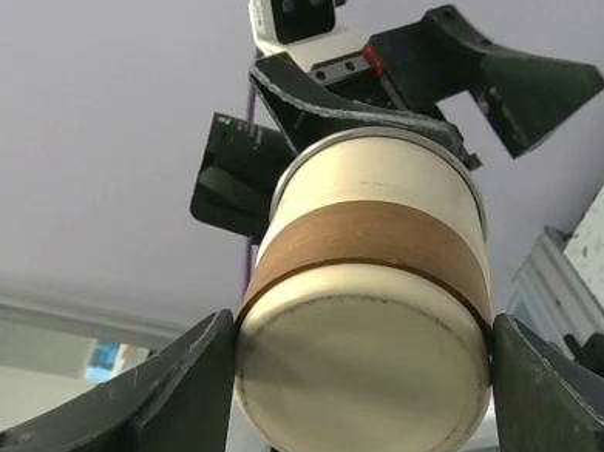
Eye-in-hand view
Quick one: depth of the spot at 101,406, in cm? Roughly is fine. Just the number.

9

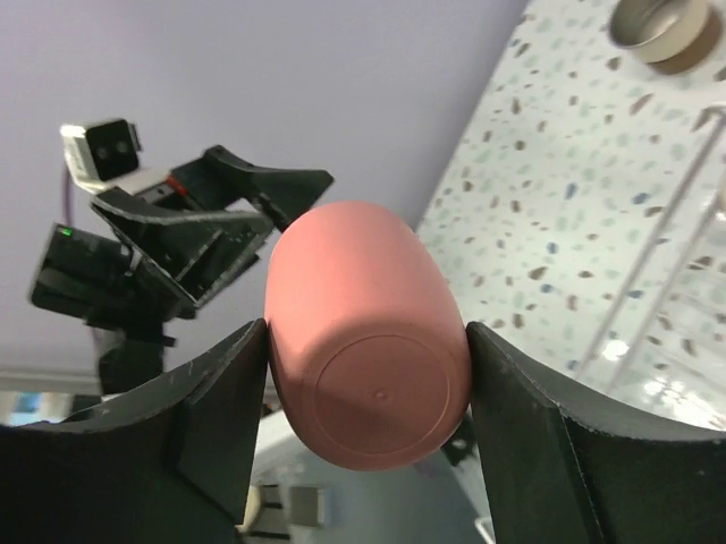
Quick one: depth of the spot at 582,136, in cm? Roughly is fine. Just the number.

55

